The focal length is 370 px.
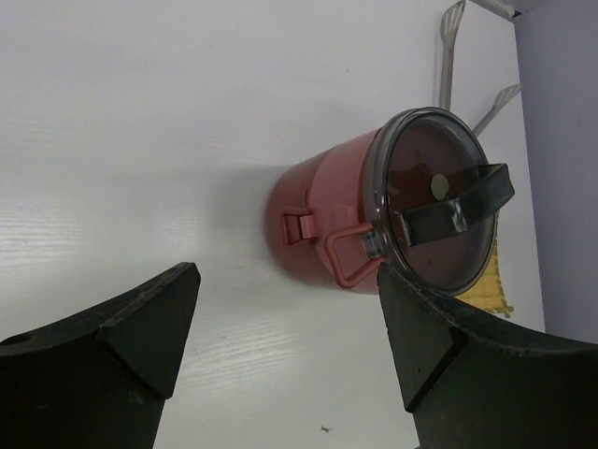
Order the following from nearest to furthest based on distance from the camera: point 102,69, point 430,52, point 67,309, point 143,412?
point 143,412 → point 67,309 → point 102,69 → point 430,52

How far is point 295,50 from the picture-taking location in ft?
1.397

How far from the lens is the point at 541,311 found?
2.263 feet

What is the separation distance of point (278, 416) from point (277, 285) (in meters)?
0.135

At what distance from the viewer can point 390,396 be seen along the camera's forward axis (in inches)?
18.22

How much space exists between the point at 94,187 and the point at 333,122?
27.4 cm

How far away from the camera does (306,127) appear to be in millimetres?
426

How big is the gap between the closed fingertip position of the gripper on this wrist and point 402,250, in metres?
0.114

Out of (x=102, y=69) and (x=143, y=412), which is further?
(x=102, y=69)

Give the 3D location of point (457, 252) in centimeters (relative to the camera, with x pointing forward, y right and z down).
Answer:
(28.5, 12.2, 1.7)

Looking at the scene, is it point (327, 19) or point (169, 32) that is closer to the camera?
point (169, 32)

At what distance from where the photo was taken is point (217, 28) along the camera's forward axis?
0.374m

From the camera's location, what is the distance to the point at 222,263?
1.177ft

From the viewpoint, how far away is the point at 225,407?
0.348 metres

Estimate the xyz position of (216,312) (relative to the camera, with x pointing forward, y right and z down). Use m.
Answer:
(0.351, -0.082, 0.080)

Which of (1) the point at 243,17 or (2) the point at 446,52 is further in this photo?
(2) the point at 446,52

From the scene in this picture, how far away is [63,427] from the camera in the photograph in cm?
7.1

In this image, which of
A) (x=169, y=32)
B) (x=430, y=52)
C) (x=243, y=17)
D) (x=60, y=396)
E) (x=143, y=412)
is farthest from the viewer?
(x=430, y=52)

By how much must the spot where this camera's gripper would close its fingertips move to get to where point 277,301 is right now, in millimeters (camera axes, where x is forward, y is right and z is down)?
(239, -19, 60)

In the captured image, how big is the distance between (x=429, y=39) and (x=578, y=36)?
0.343 metres

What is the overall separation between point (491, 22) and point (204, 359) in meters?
0.751

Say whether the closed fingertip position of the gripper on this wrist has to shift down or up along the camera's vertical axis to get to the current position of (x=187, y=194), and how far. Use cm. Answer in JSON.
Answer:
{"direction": "up", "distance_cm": 5.0}

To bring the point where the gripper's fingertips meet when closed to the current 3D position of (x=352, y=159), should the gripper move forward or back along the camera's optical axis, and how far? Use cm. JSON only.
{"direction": "forward", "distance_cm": 11.5}

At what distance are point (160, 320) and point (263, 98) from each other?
0.330 metres

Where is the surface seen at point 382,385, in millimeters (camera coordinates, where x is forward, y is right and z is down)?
(457, 102, 196)

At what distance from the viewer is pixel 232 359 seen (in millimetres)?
356

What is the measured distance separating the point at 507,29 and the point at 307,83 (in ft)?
1.723
